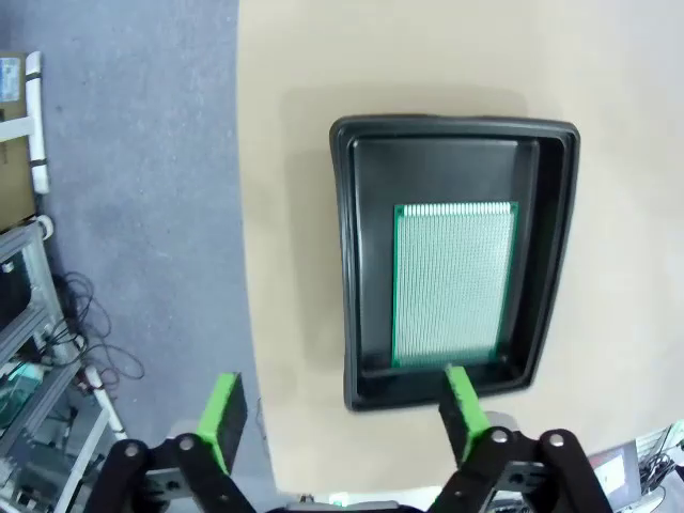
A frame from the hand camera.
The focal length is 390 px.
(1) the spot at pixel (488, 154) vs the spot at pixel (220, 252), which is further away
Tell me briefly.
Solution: The spot at pixel (220, 252) is deeper.
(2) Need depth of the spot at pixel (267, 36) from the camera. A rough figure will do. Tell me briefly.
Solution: Estimated at 18 centimetres.
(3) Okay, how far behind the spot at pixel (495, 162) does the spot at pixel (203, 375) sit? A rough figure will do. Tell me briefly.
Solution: The gap is 116 centimetres.
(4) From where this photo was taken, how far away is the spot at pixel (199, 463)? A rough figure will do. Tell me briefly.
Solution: I'd say 9 centimetres.
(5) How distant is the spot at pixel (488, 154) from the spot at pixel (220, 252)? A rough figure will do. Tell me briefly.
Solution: It comes to 105 centimetres.
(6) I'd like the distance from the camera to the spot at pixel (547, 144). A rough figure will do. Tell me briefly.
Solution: 20 centimetres, roughly.
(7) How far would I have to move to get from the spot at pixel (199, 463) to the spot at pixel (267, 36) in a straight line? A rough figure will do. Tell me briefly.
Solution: Close to 20 centimetres.
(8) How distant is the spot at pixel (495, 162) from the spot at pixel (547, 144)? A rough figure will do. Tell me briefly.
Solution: 3 centimetres or so.
